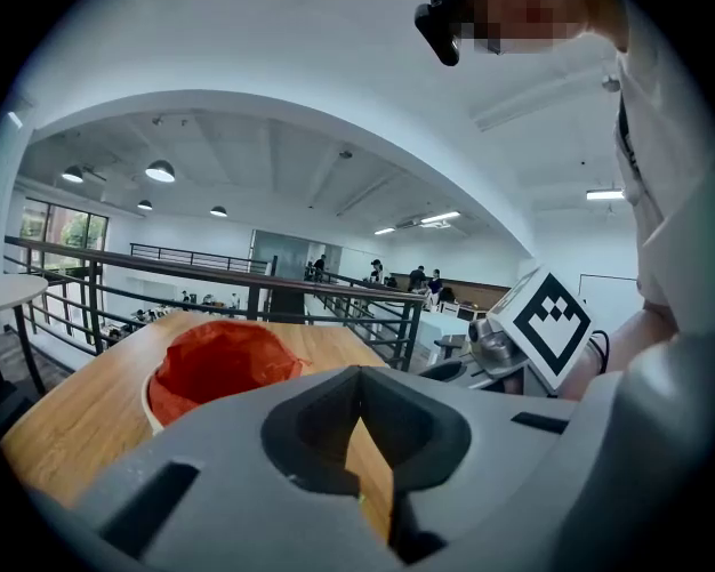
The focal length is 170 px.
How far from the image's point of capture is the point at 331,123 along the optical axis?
97.3 cm

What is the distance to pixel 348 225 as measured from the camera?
647.3 centimetres

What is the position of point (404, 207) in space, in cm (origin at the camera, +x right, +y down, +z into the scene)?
(152.4, -253.0, 513.2)

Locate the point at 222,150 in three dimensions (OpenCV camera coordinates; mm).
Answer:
(-3379, -3379, 2919)

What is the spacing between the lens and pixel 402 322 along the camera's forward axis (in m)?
1.46

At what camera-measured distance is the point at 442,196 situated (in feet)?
13.15

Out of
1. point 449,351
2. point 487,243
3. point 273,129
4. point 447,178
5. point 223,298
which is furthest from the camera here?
point 223,298

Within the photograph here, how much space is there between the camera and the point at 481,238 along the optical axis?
4.37m

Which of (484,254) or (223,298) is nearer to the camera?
(484,254)

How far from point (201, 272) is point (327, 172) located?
4.39 m

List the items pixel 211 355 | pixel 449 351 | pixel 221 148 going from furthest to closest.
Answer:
pixel 221 148
pixel 449 351
pixel 211 355

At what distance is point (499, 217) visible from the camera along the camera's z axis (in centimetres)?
193.1

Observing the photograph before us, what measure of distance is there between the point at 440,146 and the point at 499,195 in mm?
1396

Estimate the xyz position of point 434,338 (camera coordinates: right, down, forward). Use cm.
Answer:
(72.3, 49.7, 151.1)

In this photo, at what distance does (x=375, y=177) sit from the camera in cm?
394.4

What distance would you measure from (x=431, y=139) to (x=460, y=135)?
721mm

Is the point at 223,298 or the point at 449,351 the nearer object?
the point at 449,351

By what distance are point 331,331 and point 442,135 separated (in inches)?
86.15

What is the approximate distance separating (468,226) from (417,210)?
1706 millimetres

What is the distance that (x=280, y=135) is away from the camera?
268.0cm

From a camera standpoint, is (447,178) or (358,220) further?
(358,220)

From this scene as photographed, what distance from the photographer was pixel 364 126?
1002 millimetres

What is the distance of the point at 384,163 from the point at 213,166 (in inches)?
191.99
